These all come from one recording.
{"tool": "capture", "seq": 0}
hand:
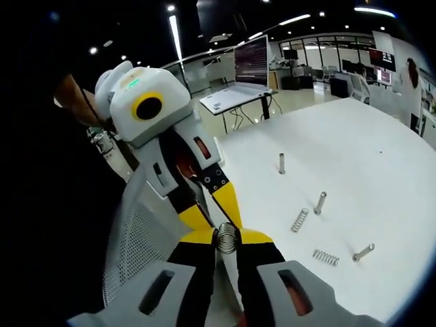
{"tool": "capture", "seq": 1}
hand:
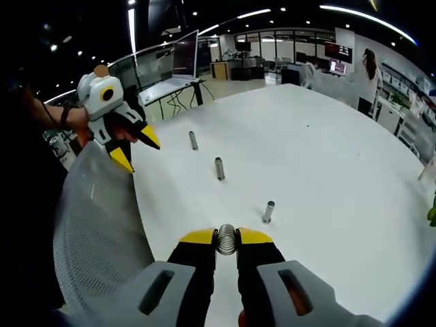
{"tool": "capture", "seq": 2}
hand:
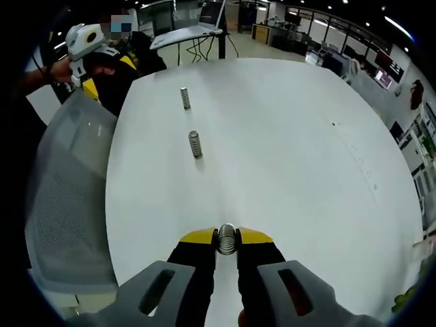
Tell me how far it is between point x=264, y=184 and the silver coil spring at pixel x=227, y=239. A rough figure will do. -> About 144 millimeters
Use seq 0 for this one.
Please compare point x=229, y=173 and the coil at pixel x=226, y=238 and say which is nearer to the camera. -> The coil at pixel x=226, y=238
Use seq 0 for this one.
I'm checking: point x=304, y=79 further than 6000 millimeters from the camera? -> No
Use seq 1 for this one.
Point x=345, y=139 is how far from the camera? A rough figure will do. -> About 379 millimeters
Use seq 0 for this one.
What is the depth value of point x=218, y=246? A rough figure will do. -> About 98 millimeters
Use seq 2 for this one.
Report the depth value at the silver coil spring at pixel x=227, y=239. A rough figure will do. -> About 100 millimeters
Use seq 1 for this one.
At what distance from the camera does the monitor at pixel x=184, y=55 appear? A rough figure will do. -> About 532 millimeters
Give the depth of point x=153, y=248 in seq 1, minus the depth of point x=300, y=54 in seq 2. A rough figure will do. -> -3005 millimeters
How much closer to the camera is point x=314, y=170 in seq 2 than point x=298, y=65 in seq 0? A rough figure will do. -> 3536 millimeters
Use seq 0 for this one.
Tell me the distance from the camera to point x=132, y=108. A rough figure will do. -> About 86 millimeters
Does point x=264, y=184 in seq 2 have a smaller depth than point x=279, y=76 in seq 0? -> Yes
